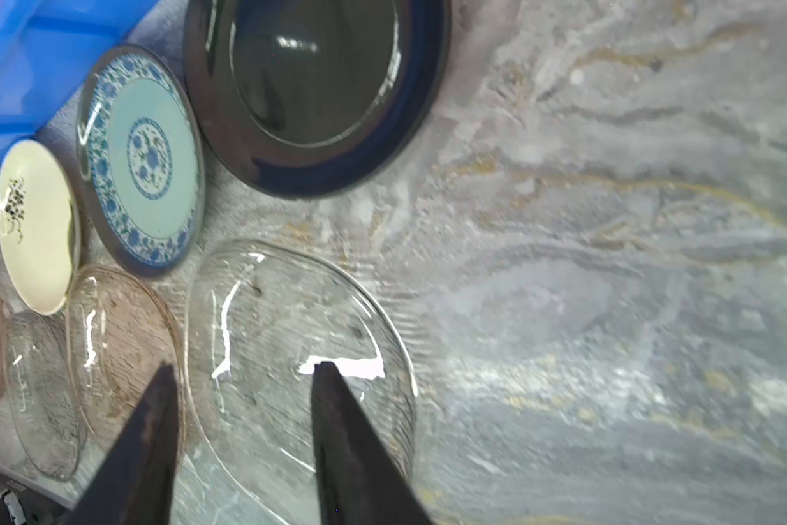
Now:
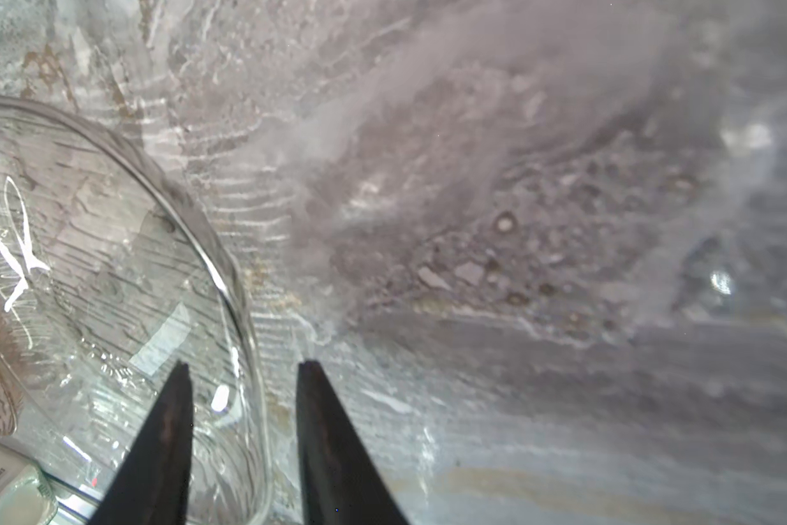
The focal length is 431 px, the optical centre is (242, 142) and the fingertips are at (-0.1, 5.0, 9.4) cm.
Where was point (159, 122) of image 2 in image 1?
[366, 276]
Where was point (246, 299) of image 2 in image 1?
[408, 389]
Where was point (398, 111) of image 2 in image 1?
[501, 297]
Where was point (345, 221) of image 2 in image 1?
[469, 347]
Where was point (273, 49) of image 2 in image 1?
[441, 257]
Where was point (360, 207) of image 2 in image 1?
[478, 341]
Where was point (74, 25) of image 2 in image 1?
[326, 218]
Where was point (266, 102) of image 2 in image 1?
[433, 280]
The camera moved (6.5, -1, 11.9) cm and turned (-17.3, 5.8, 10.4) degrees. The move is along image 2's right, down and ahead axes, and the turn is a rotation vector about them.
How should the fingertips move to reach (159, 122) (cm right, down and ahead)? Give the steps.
In image 1: (366, 276)
Lens distortion: small
With the camera's turn undone = (366, 276) rotated by (17.3, -5.8, -10.4) degrees = (325, 122)
Shift in x = 325 - 159 = 166 px
Pixels from centre = 325 - 242 = 83 px
Depth = (focal length * move right - pixels from centre * move ahead) / shift = (431 * 6.5 - 83 * 11.9) / 166 = (2801.5 - 987.7) / 166 = 1813.8 / 166 = 10.9 cm
Right of the camera = (x - centre x) * depth / focal length = (159 - 242) * 10.9 / 431 = -2.1 cm
Down from the camera = (y - centre y) * depth / focal length = (122 - 142) * 10.9 / 431 = -0.5 cm
Offset = (right, down, depth) - fingertips = (-2.1, -0.5, 10.9) - (-0.1, 5.0, 9.4) = (-2.0, -5.5, 1.5) cm
If I closed now, would that point be between the fingertips? no
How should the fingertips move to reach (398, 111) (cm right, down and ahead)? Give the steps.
In image 1: (501, 297)
Lens distortion: small
With the camera's turn undone = (501, 297) rotated by (17.3, -5.8, -10.4) degrees = (445, 117)
Shift in x = 445 - 398 = 47 px
Pixels from centre = 445 - 242 = 203 px
Depth = (focal length * move right - pixels from centre * move ahead) / shift = (431 * 6.5 - 203 * 11.9) / 47 = (2801.5 - 2415.7) / 47 = 385.8 / 47 = 8.2 cm
Right of the camera = (x - centre x) * depth / focal length = (398 - 242) * 8.2 / 431 = 3.0 cm
Down from the camera = (y - centre y) * depth / focal length = (111 - 142) * 8.2 / 431 = -0.6 cm
Offset = (right, down, depth) - fingertips = (3.0, -0.6, 8.2) - (-0.1, 5.0, 9.4) = (3.1, -5.6, -1.2) cm
If I closed now, would that point be between the fingertips? no
